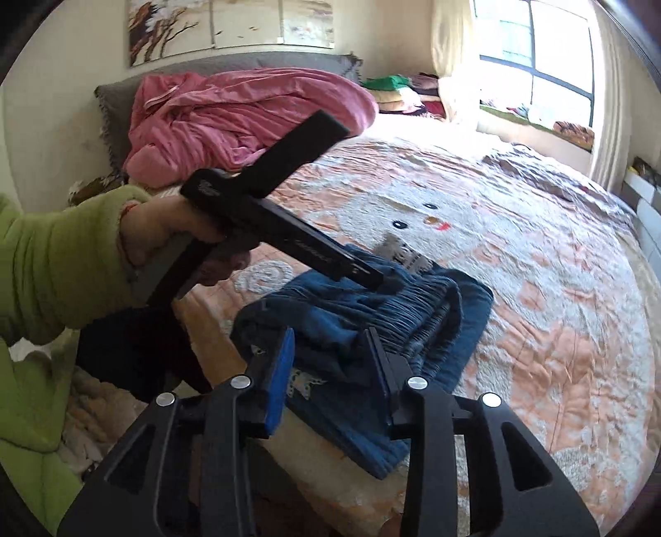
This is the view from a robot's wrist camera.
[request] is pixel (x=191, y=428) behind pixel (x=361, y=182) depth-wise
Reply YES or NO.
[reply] NO
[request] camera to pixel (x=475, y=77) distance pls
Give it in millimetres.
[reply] 1688 mm
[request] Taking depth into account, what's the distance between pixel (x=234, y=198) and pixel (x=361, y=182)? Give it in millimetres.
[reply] 459 mm
